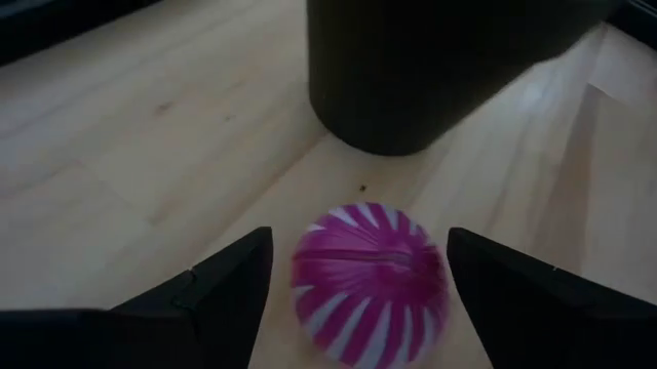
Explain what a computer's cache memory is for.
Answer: It keeps frequently used data close to the processor so it can be accessed faster.
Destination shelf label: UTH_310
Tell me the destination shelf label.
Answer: The label is UTH_310.
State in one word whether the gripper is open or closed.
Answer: Open
In the wrist camera image, what side-to-side and up-down translation aligns the tool tip with the small purple-and-white striped spiky ball @ (370,282) in cm?
Answer: Right: 0.1 cm / down: 0.4 cm.
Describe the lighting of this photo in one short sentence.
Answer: The photo is dimly lit, with much of the scene in shadow.
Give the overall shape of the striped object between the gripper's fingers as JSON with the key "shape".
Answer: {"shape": "round"}
